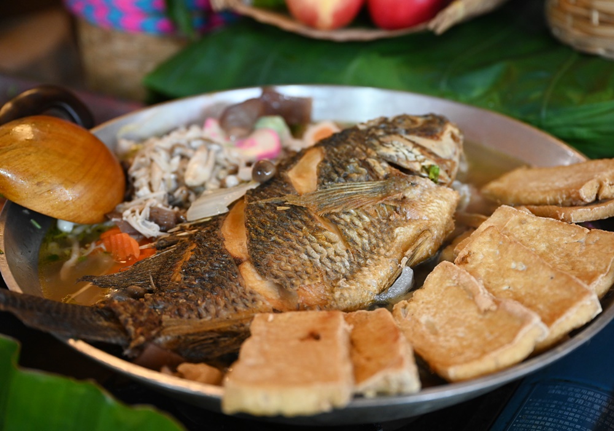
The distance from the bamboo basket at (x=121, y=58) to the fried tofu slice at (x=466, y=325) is 547 millimeters.
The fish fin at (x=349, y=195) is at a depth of 430 millimeters.
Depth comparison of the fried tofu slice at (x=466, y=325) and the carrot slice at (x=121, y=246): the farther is the carrot slice.
